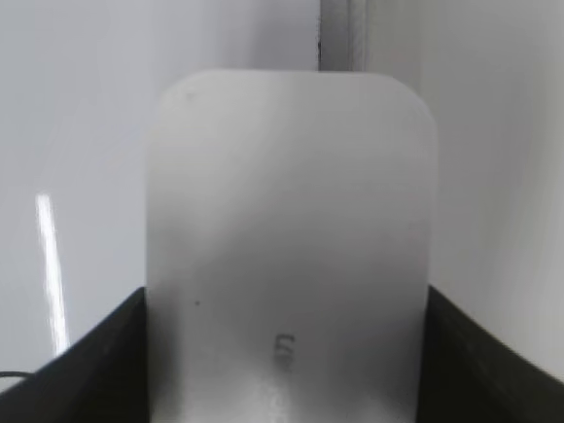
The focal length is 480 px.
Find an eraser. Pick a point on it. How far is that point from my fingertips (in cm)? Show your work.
Where the fingertips would meet: at (281, 315), depth: about 12.1 cm
Eraser: at (289, 215), depth: about 9.7 cm
Forward = object depth - fingertip depth = 9.7 - 12.1 = -2.4 cm
Right of the fingertips: about 0.2 cm
Down from the fingertips: about -2.5 cm
Straight-line distance = sqrt(forward^2 + right^2 + down^2) = sqrt((-2.4)^2 + 0.2^2 + (-2.5)^2) = 3.5 cm
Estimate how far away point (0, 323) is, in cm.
22.3
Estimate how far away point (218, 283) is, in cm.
9.9
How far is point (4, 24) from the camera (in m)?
0.20
